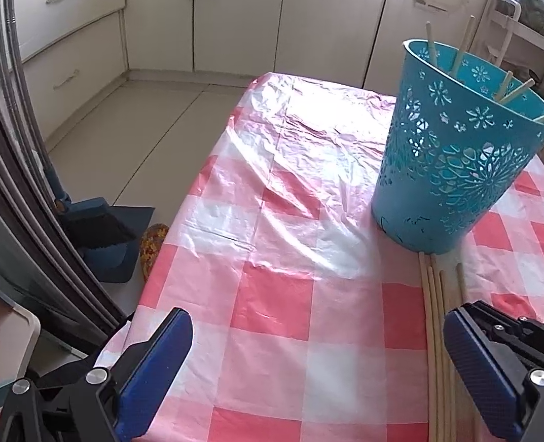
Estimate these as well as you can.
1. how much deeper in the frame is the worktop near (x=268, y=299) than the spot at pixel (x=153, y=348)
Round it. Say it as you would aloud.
Thirteen centimetres
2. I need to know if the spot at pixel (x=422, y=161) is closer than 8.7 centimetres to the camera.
No
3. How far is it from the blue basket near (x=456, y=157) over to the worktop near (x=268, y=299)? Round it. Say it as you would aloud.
Sixteen centimetres
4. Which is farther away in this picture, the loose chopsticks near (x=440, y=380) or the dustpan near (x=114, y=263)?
The dustpan
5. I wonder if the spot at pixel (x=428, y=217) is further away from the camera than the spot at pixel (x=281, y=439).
Yes
